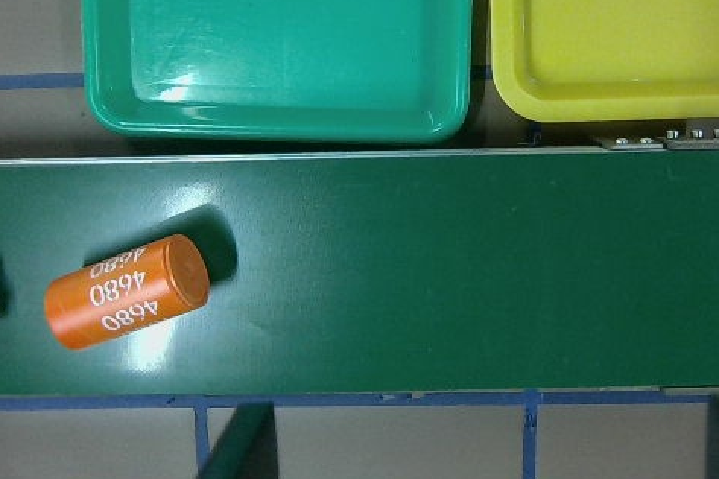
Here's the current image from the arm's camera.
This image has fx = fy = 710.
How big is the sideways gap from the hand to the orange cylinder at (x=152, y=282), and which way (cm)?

17.4 left

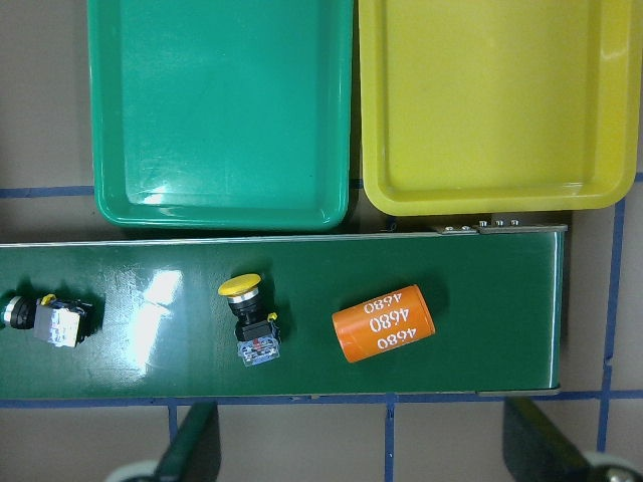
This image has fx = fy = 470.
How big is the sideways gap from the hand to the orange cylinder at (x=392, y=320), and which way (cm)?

4.7 right

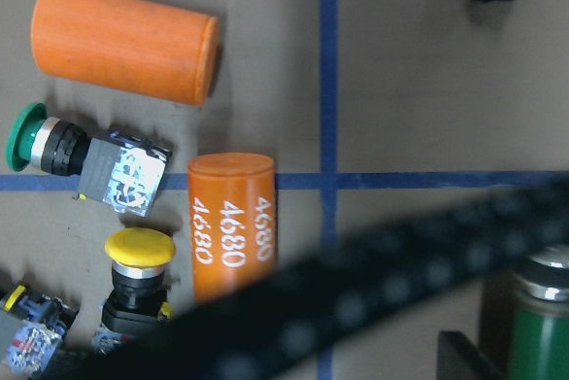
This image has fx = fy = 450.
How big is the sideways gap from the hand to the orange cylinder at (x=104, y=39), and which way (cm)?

8.3 left

